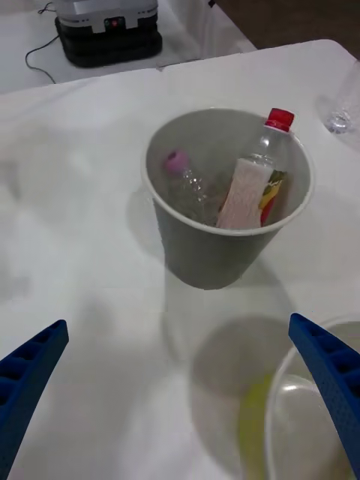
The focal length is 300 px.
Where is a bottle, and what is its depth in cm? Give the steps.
Location: (255, 182)
Opposite edges: (236, 163), (283, 179)
Size in the image = √((283 - 236)² + (179 - 163)²) = 50 px
Real size ≈ 6.5 cm
Distance = focal length × real size / size in the image = 300 × 6.5 / 50 = 39.0 cm
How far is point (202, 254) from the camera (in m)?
0.374
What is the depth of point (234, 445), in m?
0.400
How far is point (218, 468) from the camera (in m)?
0.387
